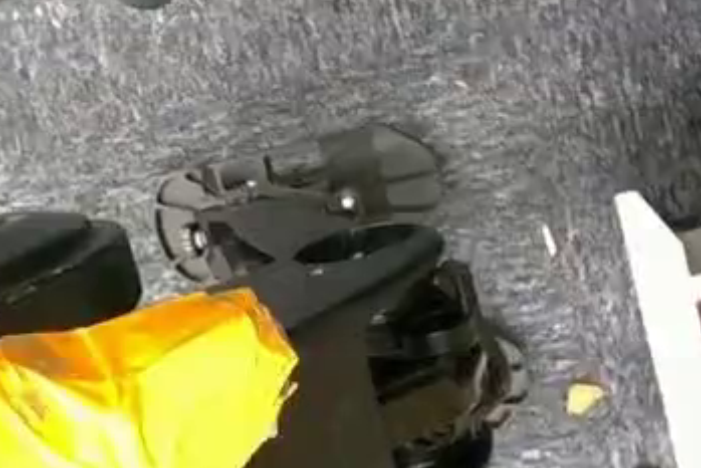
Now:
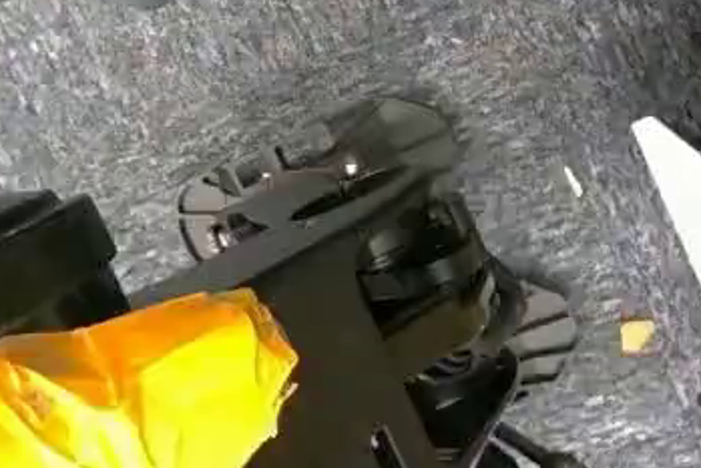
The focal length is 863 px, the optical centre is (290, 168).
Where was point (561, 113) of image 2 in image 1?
[549, 172]
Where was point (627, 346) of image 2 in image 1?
[572, 407]
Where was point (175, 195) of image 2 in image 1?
[156, 184]
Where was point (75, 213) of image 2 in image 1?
[113, 255]
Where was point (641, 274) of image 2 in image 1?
[598, 340]
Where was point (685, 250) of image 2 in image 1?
[644, 325]
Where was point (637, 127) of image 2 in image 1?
[621, 199]
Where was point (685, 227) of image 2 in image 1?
[649, 306]
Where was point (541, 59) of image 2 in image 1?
[540, 116]
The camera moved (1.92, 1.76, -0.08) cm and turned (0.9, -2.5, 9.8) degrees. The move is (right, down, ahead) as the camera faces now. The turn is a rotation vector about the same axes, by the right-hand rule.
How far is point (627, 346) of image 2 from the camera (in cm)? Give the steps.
Match in image 1: (572, 407)
Lens distortion: small
Corrected for the turn = (572, 407) rotated by (-0.9, 2.5, -9.8) degrees = (654, 370)
Disparity in x = 654 - 627 = 27 px
Pixels from centre = 654 - 290 = 364 px
Depth = (focal length · move right - pixels from centre · move ahead) / disparity = (863 · 1.92 - 364 · (-0.08)) / 27 = (1656.96 - (-29.12)) / 27 = 1686.08 / 27 = 62.4 cm
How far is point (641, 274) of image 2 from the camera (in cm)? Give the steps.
Match in image 1: (598, 340)
Lens distortion: small
Corrected for the turn = (598, 340) rotated by (-0.9, 2.5, -9.8) degrees = (669, 298)
Disparity in x = 669 - 641 = 28 px
Pixels from centre = 669 - 290 = 379 px
Depth = (focal length · move right - pixels from centre · move ahead) / disparity = (863 · 1.92 - 379 · (-0.08)) / 28 = (1656.96 - (-30.32)) / 28 = 1687.28 / 28 = 60.3 cm
